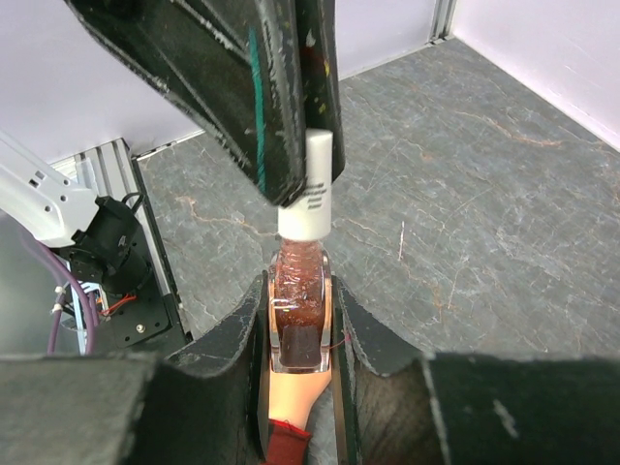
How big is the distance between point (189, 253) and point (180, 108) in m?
0.48

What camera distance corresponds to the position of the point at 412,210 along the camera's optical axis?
0.57 meters

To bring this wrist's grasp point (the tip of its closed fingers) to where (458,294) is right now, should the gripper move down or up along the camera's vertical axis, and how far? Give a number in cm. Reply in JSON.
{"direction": "down", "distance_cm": 5.8}

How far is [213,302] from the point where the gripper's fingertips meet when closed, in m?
0.39

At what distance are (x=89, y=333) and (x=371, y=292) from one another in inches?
14.63

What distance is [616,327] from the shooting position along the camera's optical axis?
1.465 feet

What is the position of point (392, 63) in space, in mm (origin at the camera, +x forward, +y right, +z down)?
(773, 174, -348)

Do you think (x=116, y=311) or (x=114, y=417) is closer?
(x=114, y=417)

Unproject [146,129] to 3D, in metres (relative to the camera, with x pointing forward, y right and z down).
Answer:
(0.726, -0.311, -0.200)

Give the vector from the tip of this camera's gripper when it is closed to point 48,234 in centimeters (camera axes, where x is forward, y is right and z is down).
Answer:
(23.2, -26.1, -1.9)

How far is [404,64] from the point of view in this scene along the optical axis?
0.77 m

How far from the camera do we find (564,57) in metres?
0.64

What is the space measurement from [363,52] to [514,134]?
37.3cm

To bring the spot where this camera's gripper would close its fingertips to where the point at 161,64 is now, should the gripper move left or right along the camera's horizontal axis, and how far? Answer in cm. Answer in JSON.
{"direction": "left", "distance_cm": 3.9}

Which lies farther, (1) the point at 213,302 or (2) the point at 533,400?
(1) the point at 213,302

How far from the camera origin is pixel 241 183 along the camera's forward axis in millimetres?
623

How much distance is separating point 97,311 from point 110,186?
0.23 meters

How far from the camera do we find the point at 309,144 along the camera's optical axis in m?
0.10

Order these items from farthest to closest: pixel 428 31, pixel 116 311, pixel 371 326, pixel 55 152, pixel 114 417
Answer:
pixel 428 31
pixel 55 152
pixel 116 311
pixel 371 326
pixel 114 417

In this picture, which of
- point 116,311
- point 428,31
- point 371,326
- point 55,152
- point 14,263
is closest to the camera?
point 371,326

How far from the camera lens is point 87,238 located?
402 mm

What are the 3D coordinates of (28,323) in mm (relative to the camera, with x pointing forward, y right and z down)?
(513, -383, 123)

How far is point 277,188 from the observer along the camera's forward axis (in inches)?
3.97

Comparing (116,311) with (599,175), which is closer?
(116,311)

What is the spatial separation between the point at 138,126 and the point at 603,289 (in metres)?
0.78

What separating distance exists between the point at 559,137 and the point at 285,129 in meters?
0.69

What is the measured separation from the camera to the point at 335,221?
566 mm
